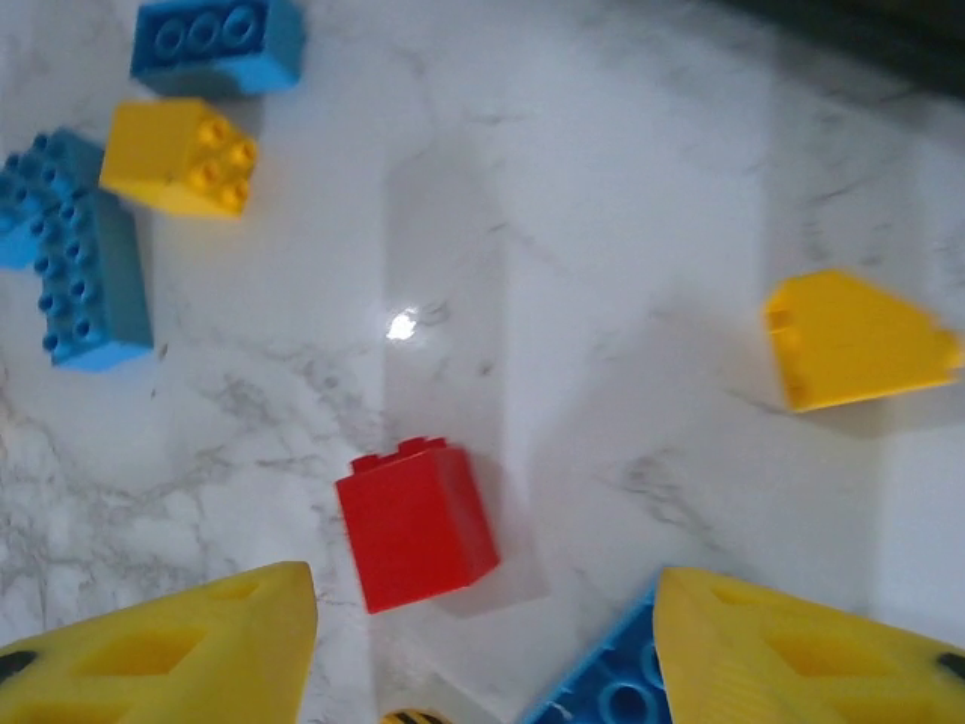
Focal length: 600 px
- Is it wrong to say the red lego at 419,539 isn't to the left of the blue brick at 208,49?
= no
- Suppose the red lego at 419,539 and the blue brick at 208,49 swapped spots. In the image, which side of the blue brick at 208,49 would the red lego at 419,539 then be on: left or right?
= left
